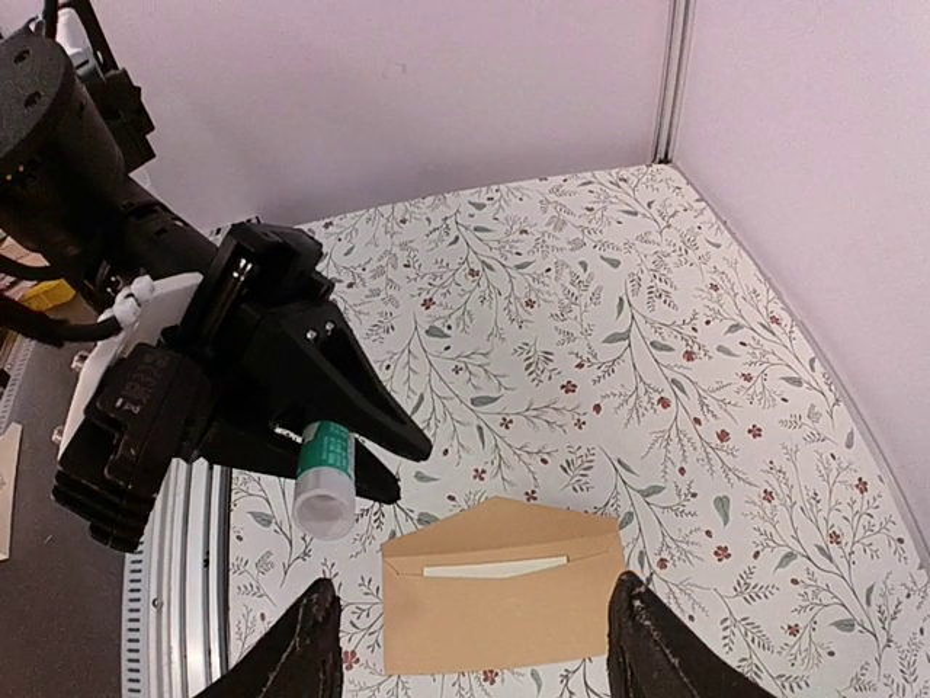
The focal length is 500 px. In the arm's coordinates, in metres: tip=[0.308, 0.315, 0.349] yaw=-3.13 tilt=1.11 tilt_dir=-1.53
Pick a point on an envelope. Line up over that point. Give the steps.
Envelope: at (504, 585)
Where the gripper would land: (503, 660)
Gap right in the picture: about 0.004 m
Gap up in the picture: about 0.068 m
Picture right, in the arm's axes = (cos(yaw), sin(yaw)) = (cos(-3.13), sin(-3.13)) = (-1.000, -0.012)
Picture up, in the arm's axes = (-sin(yaw), cos(yaw)) = (0.012, -1.000)
Move = gap right * picture right + gap up * picture up = 0.004 * (-1.000, -0.012) + 0.068 * (0.012, -1.000) = (-0.003, -0.068) m
Goal = tip + move = (0.308, 0.315) + (-0.003, -0.068) = (0.305, 0.247) m
Distance to move = sqrt((-0.003)^2 + (-0.068)^2) = 0.068 m
Lined up already (within 0.02 m)? 0.068 >= 0.02, so no
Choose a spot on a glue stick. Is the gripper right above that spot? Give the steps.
Glue stick: at (324, 487)
Where the gripper would land: (503, 660)
Gap right in the picture: about -0.045 m
Gap up in the picture: about 0.037 m
Picture right, in the arm's axes = (cos(yaw), sin(yaw)) = (cos(-3.13), sin(-3.13)) = (-1.000, -0.012)
Picture up, in the arm's axes = (-sin(yaw), cos(yaw)) = (0.012, -1.000)
Move = gap right * picture right + gap up * picture up = -0.045 * (-1.000, -0.012) + 0.037 * (0.012, -1.000) = (0.045, -0.036) m
Goal = tip + move = (0.308, 0.315) + (0.045, -0.036) = (0.353, 0.279) m
Distance to move = sqrt(0.045^2 + (-0.036)^2) = 0.058 m
Lined up (within 0.02 m)? 0.058 >= 0.02, so no
